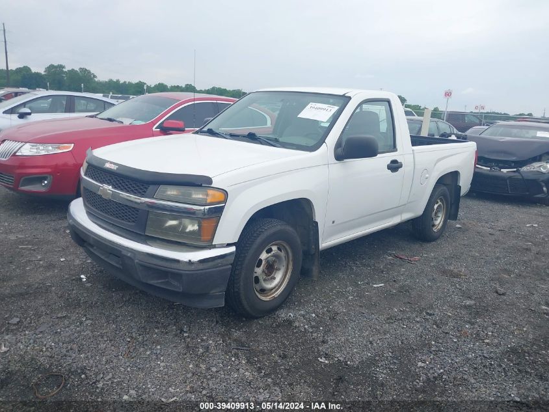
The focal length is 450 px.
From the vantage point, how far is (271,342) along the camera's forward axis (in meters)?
3.29

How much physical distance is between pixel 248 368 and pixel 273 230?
100cm

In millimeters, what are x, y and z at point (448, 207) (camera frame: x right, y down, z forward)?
(2335, 26, 6033)

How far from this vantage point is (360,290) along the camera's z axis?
4.27 metres

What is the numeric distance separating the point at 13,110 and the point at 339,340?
29.6ft

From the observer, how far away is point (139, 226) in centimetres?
312

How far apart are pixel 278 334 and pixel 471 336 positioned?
154 cm

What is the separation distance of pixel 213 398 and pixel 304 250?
163 cm

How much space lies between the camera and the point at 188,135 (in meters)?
4.53

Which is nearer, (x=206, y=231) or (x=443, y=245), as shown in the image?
(x=206, y=231)

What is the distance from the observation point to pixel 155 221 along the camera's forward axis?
3.06 meters

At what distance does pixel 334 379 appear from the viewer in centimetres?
291

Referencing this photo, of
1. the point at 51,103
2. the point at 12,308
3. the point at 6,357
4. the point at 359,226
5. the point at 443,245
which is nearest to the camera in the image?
the point at 6,357

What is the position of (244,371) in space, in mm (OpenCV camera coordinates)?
(-197, 1078, 2922)

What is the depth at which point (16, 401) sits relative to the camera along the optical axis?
98.7 inches

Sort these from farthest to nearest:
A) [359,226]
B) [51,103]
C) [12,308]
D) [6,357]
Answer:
[51,103] > [359,226] > [12,308] > [6,357]

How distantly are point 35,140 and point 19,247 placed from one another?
1.50 meters

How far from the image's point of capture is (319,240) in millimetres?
3899

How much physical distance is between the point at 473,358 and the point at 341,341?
95cm

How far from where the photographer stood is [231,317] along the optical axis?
11.8 feet

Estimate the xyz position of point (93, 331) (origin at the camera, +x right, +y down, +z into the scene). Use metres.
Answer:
(-1.31, 0.91, 3.25)

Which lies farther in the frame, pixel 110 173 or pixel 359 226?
pixel 359 226

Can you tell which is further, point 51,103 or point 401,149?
point 51,103
